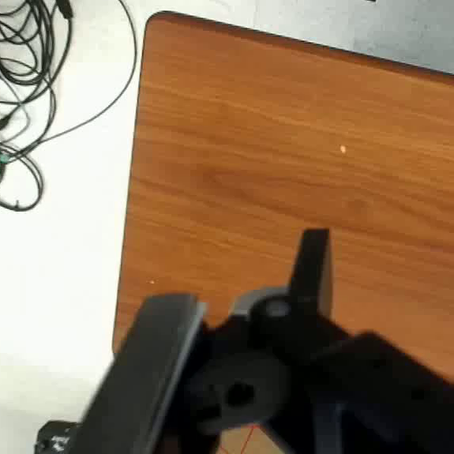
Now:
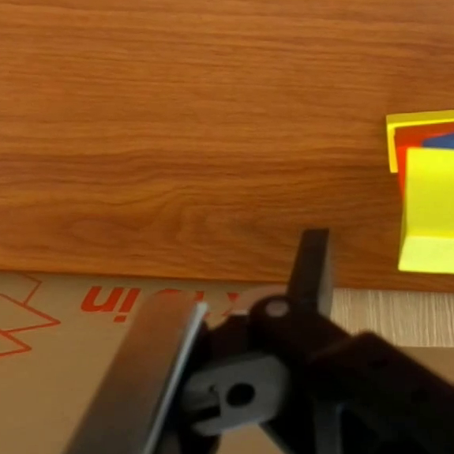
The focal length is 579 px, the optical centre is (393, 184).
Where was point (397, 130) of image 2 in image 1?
out of view
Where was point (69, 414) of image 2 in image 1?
out of view
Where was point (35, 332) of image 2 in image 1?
out of view
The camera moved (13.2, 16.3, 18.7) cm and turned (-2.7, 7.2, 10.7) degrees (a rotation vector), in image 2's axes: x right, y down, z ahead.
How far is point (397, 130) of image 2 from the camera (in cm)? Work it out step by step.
Match in image 1: out of view, so can't triangulate
Depth by eye ≈ 31.1 cm
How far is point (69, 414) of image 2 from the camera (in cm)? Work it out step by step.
Match in image 1: out of view, so can't triangulate
Depth by eye ≈ 29.9 cm
